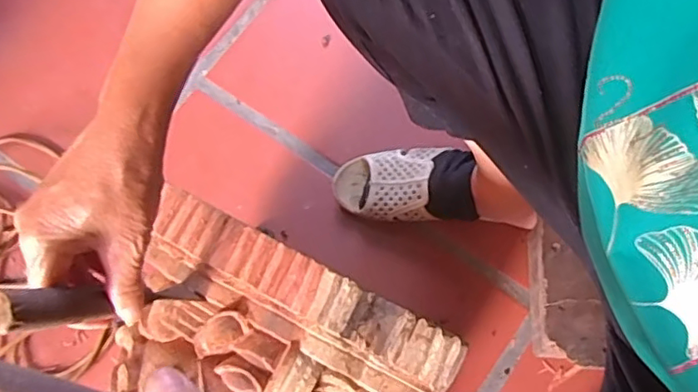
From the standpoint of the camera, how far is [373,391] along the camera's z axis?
0.437 meters

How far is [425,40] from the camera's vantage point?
1.239 ft

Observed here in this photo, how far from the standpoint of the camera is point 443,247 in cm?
67.7

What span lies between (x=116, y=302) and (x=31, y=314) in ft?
0.183

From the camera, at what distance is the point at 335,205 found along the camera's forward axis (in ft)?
2.296

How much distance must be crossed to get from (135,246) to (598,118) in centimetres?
26.1

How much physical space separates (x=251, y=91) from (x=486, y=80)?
42.6 centimetres

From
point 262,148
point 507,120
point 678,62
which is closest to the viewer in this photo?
point 678,62

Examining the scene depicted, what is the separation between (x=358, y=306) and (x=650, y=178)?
24.0 centimetres

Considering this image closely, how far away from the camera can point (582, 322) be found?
540 mm

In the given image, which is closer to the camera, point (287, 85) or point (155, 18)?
point (155, 18)

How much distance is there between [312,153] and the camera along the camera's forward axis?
725mm

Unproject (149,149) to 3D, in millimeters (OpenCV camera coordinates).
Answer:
(-111, -26, 331)

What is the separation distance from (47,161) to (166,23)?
0.525 meters

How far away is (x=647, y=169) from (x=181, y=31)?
0.244 m

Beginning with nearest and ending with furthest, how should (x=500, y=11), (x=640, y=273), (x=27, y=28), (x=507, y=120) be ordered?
(x=640, y=273)
(x=500, y=11)
(x=507, y=120)
(x=27, y=28)

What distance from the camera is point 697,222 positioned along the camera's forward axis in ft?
0.897

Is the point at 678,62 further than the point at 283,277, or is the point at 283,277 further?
the point at 283,277

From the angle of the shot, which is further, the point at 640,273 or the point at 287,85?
the point at 287,85

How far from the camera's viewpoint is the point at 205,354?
0.455 metres

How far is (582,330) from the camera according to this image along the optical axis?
1.765ft

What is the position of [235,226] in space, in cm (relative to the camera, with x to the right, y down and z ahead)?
(-9.0, 2.4, 46.4)

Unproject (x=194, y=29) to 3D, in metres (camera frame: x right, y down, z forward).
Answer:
(-0.083, -0.090, 0.321)
